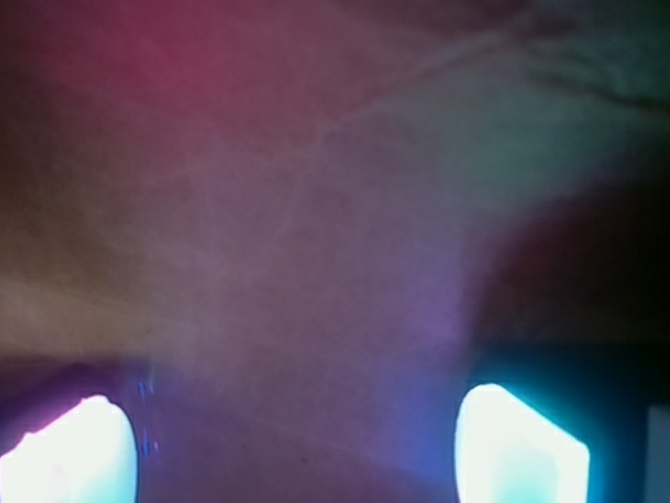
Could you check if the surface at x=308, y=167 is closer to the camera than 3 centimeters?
nope
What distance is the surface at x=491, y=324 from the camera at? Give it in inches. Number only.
2.8
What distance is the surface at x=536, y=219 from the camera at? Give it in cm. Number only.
7.1
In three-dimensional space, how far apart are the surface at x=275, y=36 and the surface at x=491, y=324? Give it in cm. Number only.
5.4
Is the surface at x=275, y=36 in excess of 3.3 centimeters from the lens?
yep
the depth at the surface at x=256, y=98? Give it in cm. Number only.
6.7
